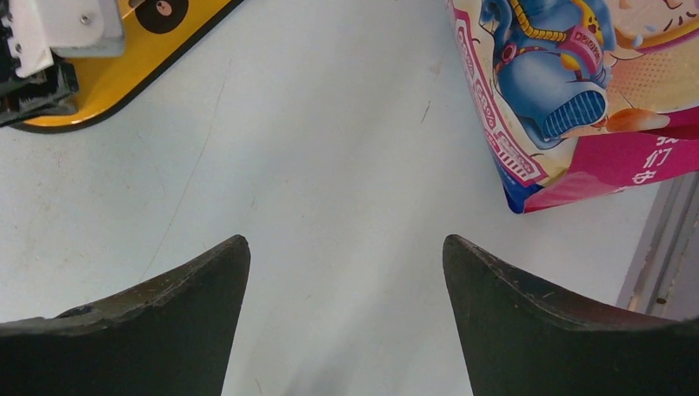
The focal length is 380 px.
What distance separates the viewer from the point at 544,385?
74 millimetres

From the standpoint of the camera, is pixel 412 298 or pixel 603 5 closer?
pixel 603 5

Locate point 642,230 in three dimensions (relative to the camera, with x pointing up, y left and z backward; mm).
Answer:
(-32, -291, -371)

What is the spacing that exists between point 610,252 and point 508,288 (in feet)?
1.166

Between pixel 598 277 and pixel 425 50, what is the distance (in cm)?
28.3

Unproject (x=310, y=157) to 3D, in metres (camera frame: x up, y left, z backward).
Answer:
(0.040, 0.038, -0.371)

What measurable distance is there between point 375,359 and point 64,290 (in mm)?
304

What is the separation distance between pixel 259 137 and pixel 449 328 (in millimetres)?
262

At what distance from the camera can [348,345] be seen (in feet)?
1.162

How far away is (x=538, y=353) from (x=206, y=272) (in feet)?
0.279

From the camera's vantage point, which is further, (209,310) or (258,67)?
(258,67)

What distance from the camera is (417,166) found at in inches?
14.66

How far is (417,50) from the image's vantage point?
1.263ft

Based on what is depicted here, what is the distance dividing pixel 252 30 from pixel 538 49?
0.906 ft

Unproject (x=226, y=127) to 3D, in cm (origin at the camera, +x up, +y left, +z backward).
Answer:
(7.0, 12.3, -37.2)

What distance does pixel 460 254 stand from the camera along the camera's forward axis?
127 millimetres

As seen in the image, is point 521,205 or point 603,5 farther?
point 521,205

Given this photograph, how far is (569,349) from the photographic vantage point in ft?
0.213

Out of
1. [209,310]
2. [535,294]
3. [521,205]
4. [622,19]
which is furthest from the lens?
[521,205]

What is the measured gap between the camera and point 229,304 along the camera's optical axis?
0.127 m

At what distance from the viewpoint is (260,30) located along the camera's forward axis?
383 millimetres

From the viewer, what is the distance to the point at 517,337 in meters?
0.085

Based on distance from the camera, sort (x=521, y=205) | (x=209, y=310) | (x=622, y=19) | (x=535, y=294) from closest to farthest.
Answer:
(x=535, y=294)
(x=209, y=310)
(x=622, y=19)
(x=521, y=205)
